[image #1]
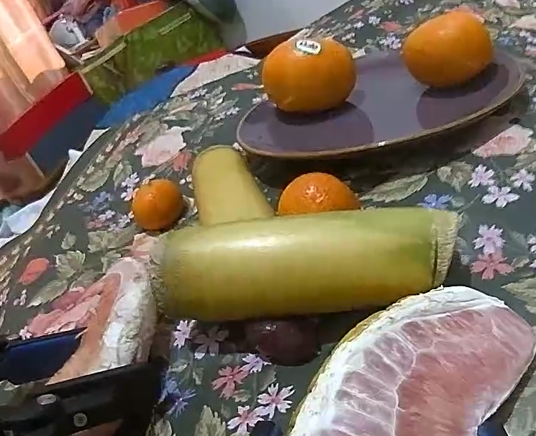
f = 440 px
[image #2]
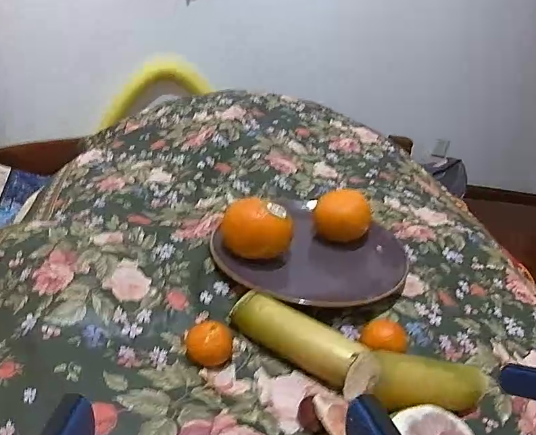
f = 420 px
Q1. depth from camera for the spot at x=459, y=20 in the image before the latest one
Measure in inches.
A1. 10.4 in

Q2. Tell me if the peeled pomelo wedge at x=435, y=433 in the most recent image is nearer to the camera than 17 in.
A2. yes

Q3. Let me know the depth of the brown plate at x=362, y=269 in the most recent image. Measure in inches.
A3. 15.9 in

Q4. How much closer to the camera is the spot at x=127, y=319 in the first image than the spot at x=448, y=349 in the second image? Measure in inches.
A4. 6.0 in

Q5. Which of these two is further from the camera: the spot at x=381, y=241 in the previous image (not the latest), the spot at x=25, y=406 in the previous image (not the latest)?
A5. the spot at x=381, y=241 in the previous image (not the latest)

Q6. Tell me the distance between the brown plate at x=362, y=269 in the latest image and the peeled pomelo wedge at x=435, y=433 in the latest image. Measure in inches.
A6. 8.2 in

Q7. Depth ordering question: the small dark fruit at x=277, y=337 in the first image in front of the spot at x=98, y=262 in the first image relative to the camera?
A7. yes

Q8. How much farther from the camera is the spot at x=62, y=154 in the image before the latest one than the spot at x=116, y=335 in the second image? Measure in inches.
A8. 33.5 in

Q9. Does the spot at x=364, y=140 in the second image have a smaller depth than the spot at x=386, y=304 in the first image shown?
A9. no

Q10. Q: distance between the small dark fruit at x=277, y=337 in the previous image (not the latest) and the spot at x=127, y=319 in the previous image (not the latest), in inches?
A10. 2.5 in

